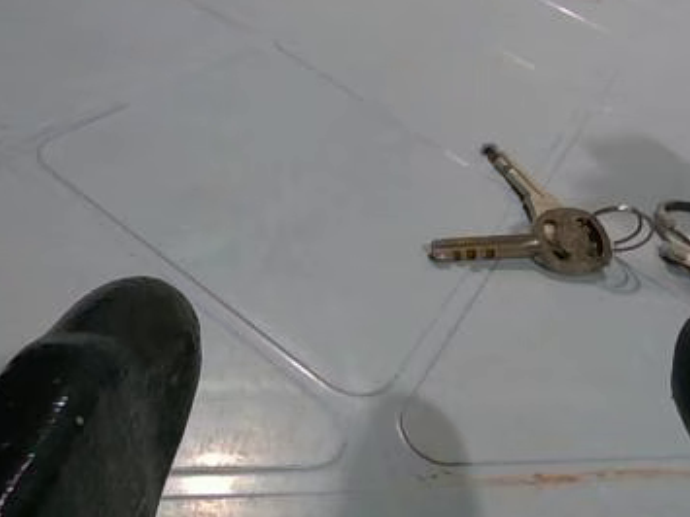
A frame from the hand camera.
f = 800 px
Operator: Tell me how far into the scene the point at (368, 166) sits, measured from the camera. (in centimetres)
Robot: Approximately 24.0 centimetres
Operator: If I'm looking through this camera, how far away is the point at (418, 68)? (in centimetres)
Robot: Approximately 31.7 centimetres
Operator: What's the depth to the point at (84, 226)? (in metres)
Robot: Approximately 0.181 metres
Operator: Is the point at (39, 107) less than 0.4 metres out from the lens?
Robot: Yes
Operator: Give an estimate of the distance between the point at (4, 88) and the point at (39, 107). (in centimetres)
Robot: Approximately 1.3 centimetres
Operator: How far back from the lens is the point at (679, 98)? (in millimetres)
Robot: Approximately 383 millimetres
